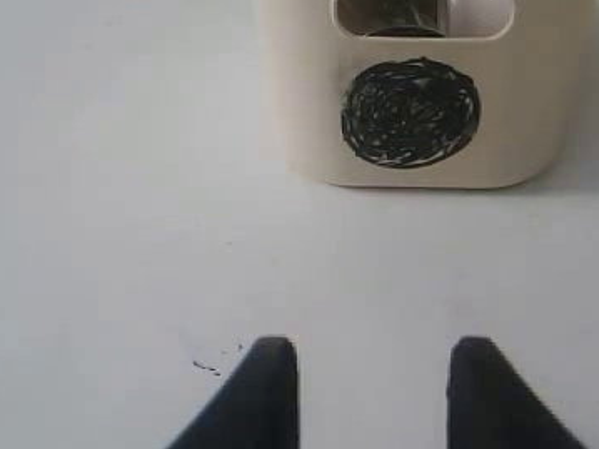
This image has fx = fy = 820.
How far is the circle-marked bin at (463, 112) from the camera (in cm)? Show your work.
True span ≈ 14.9 cm
Edge pixels: (254, 0), (594, 0)
Span in the image = 594 - 254 = 340 px
Depth = focal length · true span / span in the image = 820 · 14.9 / 340 = 35.9 cm
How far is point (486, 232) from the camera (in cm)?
39.9
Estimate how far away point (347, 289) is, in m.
0.366
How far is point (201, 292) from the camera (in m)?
0.365
